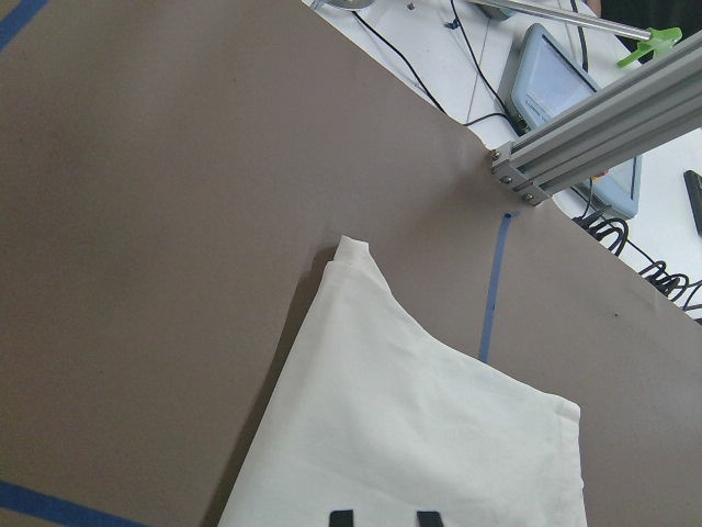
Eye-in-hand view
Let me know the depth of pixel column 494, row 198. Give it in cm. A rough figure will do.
50
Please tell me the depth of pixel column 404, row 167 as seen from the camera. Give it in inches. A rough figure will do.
17
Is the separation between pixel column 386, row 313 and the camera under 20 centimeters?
No
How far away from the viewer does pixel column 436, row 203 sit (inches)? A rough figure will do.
18
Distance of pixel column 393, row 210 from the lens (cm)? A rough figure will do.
42
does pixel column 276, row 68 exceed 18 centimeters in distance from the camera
Yes
